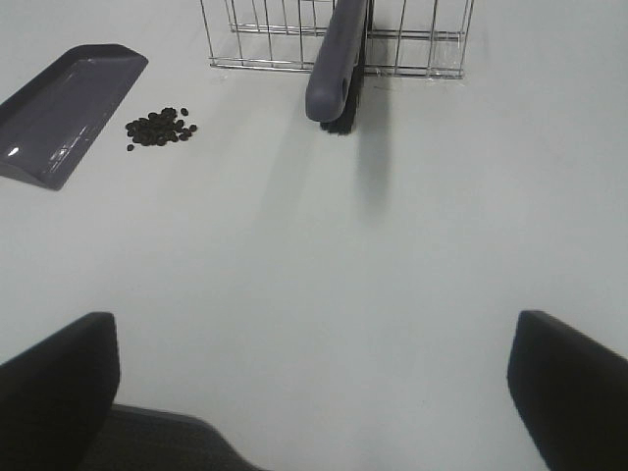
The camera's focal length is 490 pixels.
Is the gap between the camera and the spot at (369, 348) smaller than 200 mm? nope
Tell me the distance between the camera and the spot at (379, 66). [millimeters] 579 mm
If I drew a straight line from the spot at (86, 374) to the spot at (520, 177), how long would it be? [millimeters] 434 mm
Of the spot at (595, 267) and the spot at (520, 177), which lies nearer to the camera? the spot at (595, 267)
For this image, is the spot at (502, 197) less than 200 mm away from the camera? nope
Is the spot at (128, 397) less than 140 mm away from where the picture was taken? nope
